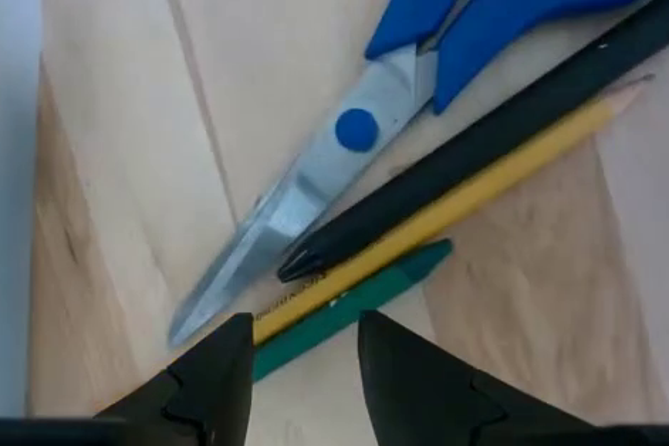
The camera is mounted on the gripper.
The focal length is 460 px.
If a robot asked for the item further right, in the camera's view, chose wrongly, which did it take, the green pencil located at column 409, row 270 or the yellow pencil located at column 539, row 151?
the green pencil
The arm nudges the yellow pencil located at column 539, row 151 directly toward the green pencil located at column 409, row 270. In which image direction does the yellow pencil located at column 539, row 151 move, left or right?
left
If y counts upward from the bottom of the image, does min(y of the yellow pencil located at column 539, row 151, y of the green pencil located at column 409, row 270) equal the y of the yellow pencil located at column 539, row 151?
no
